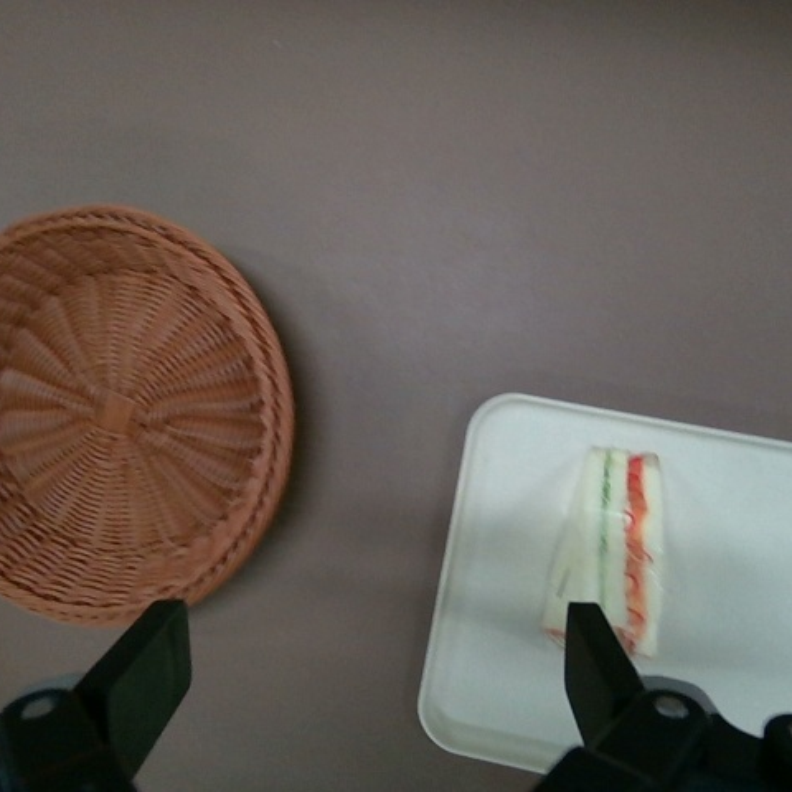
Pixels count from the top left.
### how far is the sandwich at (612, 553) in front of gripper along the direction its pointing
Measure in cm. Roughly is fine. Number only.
22

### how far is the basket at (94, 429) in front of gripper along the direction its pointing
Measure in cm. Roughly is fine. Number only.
32

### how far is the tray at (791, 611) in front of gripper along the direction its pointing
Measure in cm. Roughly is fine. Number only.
26

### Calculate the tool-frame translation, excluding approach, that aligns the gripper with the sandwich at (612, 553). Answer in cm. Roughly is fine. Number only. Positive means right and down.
[13, 8]

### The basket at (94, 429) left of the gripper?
Yep.

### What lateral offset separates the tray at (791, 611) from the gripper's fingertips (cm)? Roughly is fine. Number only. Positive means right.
27

